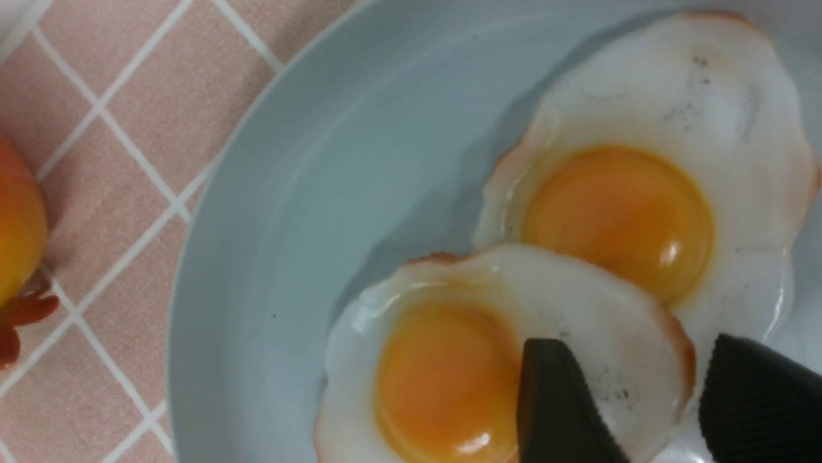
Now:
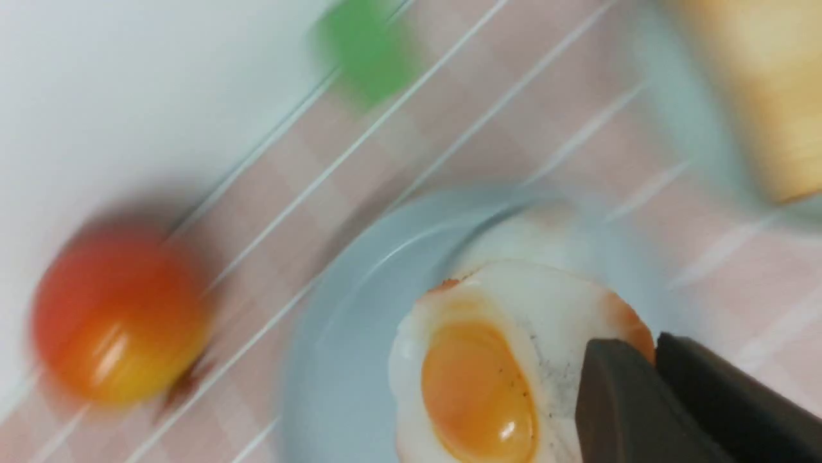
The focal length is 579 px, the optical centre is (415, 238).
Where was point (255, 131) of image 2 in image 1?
out of view
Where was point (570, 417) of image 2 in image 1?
moved
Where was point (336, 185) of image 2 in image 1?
out of view
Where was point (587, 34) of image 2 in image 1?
out of view
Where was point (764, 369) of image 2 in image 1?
out of view
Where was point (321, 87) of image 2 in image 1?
out of view
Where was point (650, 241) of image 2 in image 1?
out of view
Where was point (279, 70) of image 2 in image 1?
out of view
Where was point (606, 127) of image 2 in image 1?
out of view
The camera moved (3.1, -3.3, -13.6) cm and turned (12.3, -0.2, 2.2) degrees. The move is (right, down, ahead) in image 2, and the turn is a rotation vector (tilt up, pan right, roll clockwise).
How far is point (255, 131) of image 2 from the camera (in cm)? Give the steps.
In image 1: out of view, so can't triangulate
Depth by eye ≈ 33.3 cm
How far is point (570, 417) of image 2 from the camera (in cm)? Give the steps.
In image 1: it moved, so can't triangulate
Depth by eye ≈ 12.3 cm
